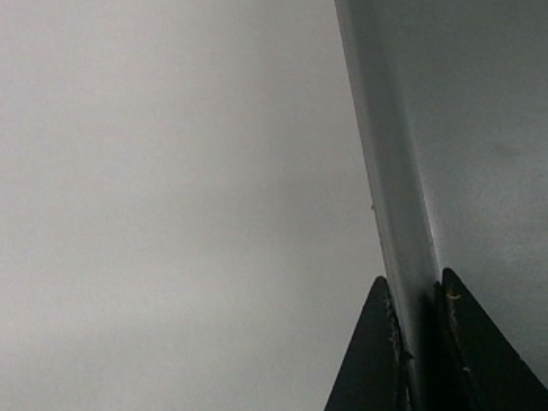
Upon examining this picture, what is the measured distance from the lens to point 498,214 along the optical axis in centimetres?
10.7

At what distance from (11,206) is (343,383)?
0.147 meters

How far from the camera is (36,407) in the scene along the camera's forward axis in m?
0.178

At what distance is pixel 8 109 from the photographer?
206mm

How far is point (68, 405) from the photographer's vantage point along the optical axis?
0.177 meters

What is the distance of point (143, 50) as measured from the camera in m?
0.208

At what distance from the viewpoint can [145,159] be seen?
7.69 inches

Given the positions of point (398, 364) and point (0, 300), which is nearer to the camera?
point (398, 364)

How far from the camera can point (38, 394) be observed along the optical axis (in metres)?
0.179

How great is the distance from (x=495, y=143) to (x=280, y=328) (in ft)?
0.285

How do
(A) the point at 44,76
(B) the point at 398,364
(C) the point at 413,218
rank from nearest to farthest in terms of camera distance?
1. (B) the point at 398,364
2. (C) the point at 413,218
3. (A) the point at 44,76

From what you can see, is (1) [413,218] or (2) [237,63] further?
(2) [237,63]

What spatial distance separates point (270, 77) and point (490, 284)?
0.384 ft

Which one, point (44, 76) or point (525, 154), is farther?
point (44, 76)

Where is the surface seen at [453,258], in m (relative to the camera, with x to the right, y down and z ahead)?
(0.030, 0.009, 0.105)

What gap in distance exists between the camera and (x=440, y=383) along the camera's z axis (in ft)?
0.290

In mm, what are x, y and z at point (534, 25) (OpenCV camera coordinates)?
(51, -35, 117)

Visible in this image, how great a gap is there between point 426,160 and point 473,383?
47 millimetres

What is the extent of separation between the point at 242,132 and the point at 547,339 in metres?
0.118

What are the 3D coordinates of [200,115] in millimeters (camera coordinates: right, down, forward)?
(-23, -28, 199)

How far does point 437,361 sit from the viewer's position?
3.52 inches

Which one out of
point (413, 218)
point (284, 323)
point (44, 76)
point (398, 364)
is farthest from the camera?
point (44, 76)

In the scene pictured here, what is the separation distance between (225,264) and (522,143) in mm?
97
